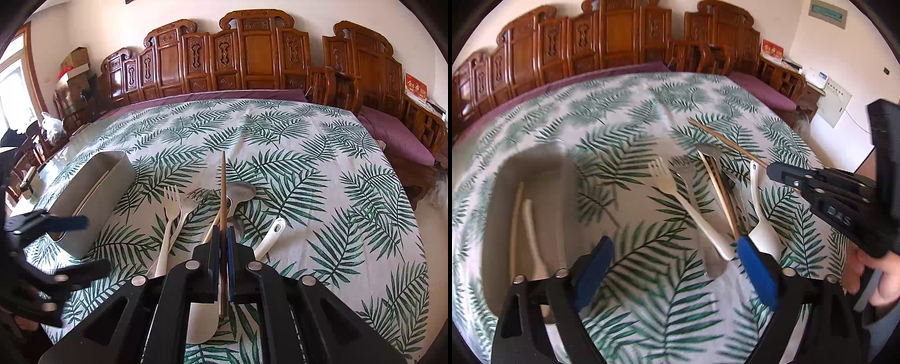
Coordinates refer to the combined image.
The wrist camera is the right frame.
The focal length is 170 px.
distance from the pale chopstick at pixel 718,191 to the surface at 643,78 (cm)	44.8
the white spoon at pixel 532,232 camera depth (cm)	15.0
farther target (the pale chopstick at pixel 718,191, the surface at 716,275)	pale chopstick at pixel 718,191
more distant: the surface at 643,78 or the white fork at pixel 684,204	surface at 643,78
the surface at 682,270 distance from viewpoint (cm)	16.2
lens-to-surface at 715,66 distance (cm)	69.6
the grey organizer tray at pixel 536,157 distance from lens (cm)	17.8
the white rice paddle at pixel 760,232 or the surface at 602,124 nearer camera	white rice paddle at pixel 760,232
